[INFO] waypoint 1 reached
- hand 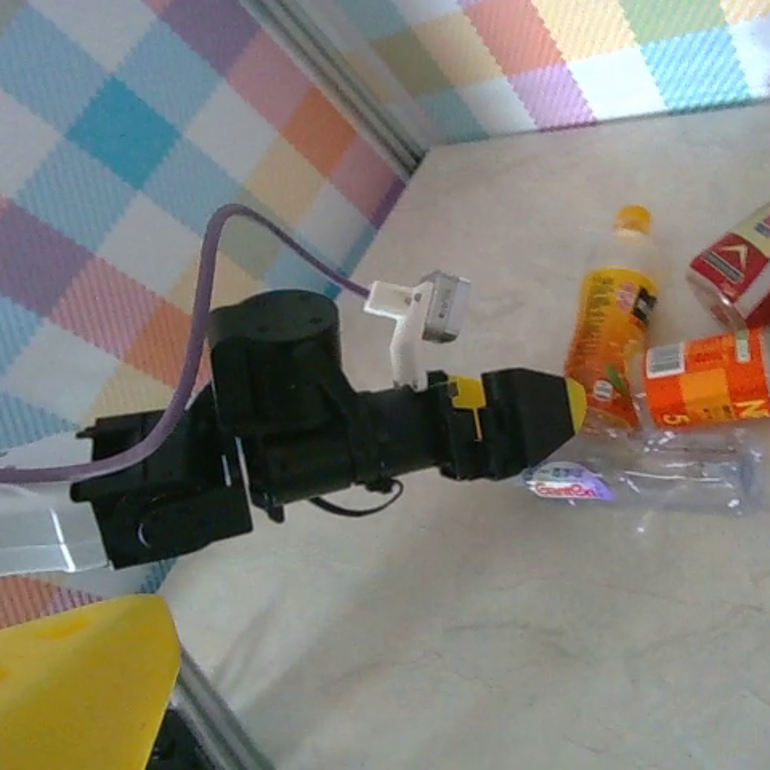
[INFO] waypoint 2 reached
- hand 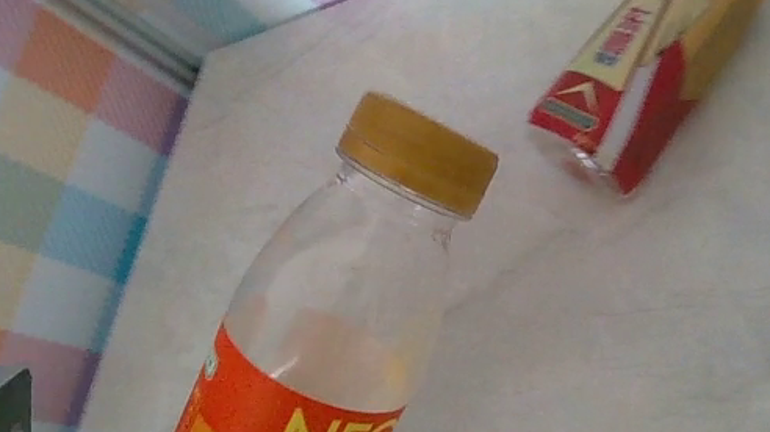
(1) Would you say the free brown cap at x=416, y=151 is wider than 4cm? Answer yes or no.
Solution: No.
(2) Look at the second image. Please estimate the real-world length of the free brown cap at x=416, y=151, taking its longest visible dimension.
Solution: The longest side of the free brown cap at x=416, y=151 is approximately 3.9cm.
